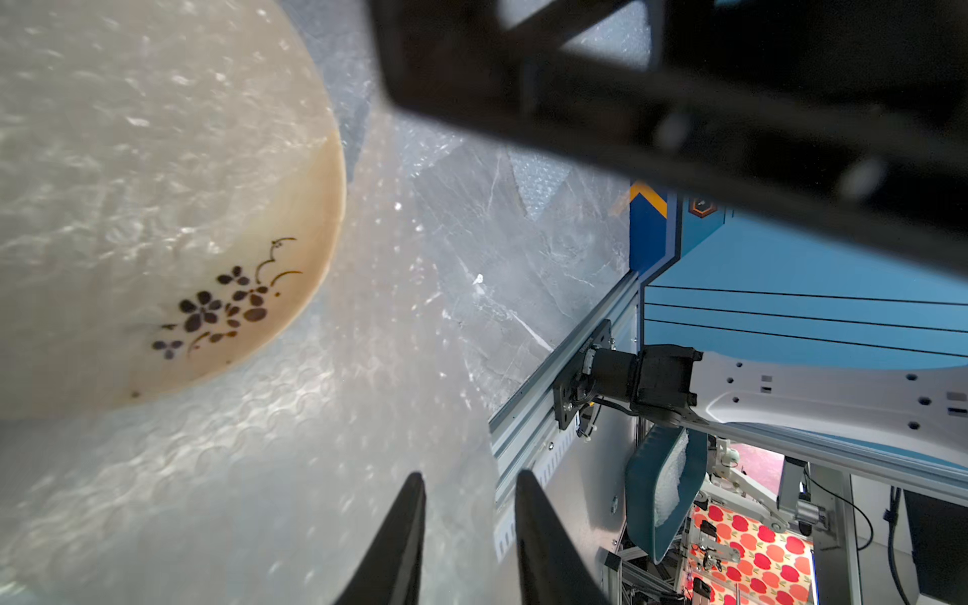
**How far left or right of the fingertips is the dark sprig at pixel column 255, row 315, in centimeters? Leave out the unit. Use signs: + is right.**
-9.3

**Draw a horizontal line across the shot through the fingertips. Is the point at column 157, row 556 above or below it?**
below

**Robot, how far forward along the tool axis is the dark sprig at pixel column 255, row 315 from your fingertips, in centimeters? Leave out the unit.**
6.4

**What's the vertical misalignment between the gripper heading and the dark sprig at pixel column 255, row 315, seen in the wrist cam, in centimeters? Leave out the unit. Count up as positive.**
1.6

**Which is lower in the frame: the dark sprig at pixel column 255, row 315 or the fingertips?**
the fingertips

